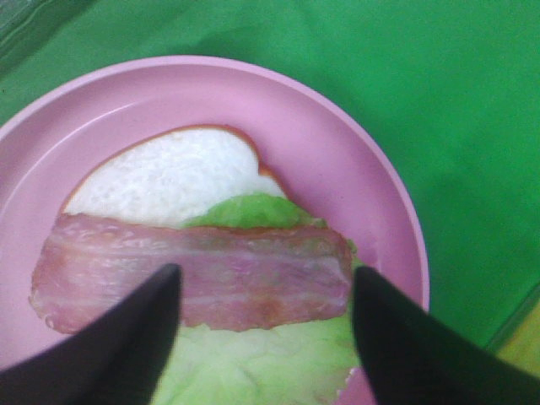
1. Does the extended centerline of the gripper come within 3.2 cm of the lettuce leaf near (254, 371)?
No
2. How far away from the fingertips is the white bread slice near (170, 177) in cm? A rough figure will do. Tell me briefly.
approx 8 cm
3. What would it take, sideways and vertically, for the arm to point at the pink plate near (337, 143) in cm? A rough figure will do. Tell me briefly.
Shift 3 cm to the right and 2 cm up.
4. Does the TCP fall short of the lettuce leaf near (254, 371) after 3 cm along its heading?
Yes
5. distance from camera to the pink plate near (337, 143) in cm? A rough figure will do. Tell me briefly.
The pink plate near (337, 143) sits about 19 cm away.
